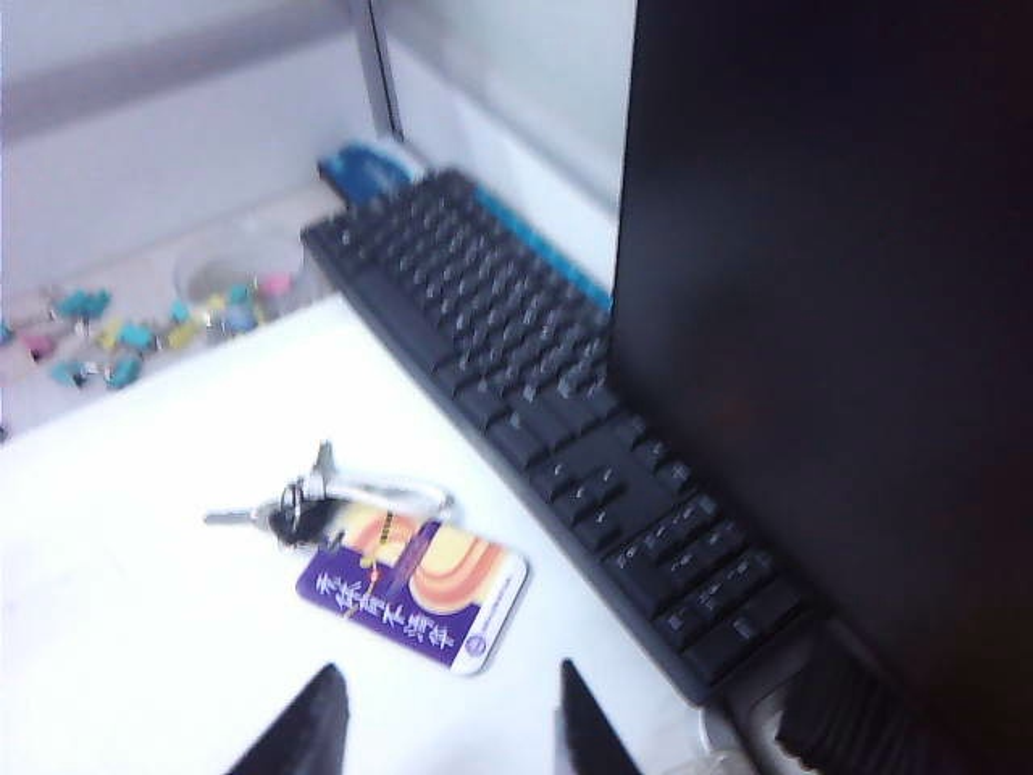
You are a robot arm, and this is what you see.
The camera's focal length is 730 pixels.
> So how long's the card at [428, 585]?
roughly 10.0 centimeters
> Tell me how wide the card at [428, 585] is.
roughly 6.5 centimeters
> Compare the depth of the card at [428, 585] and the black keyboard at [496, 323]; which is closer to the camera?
the card
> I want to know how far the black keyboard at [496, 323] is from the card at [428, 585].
roughly 17.4 centimeters
